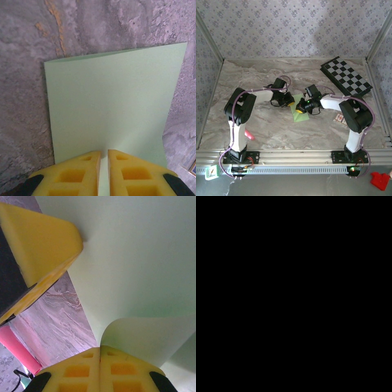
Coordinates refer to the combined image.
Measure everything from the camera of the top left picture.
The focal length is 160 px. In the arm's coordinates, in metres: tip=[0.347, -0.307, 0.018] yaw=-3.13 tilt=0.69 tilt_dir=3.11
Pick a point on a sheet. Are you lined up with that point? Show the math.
Sheet: pixel (114, 106)
Going straight down, the gripper lands at: (100, 157)
Error right in the image ≈ 0.008 m
Error up in the image ≈ 0.032 m
Image right, in the arm's axes = (cos(yaw), sin(yaw)) = (cos(-3.13), sin(-3.13)) = (-1.000, -0.012)
Image up, in the arm's axes = (-sin(yaw), cos(yaw)) = (0.012, -1.000)
Move = error right × image right + error up × image up = 0.008 × (-1.000, -0.012) + 0.032 × (0.012, -1.000) = (-0.008, -0.032) m
Goal = tip + move = (0.347, -0.307) + (-0.008, -0.032) = (0.339, -0.339) m
Length of the move = √((-0.008)² + (-0.032)²) = 0.033 m
Lined up (within 0.02 m)? 0.033 ≥ 0.02, so no
